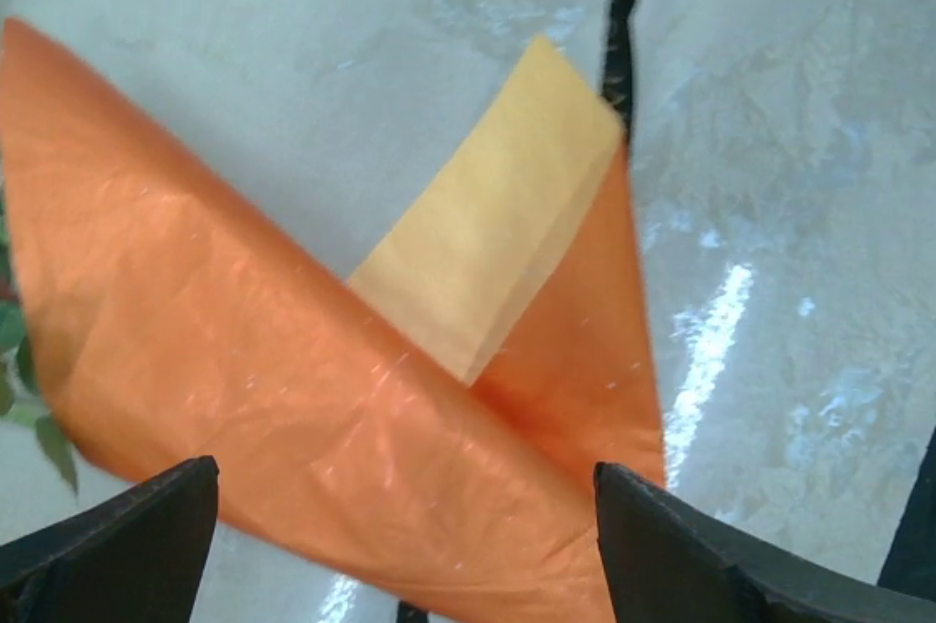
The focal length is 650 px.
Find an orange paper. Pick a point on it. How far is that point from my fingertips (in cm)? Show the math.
Where the fingertips would meet: at (403, 474), depth ≈ 14.8 cm
Orange paper: at (190, 333), depth ≈ 26.7 cm
Forward = object depth - fingertip depth = 26.7 - 14.8 = 11.9 cm
Right of the fingertips ≈ -9.5 cm
Down from the fingertips ≈ -3.9 cm
Total distance = √(forward² + right² + down²) = √(11.9² + (-9.5)² + (-3.9)²) = 15.7 cm
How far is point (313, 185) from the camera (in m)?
0.33
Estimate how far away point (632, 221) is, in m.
0.30
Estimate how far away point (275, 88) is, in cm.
33.2
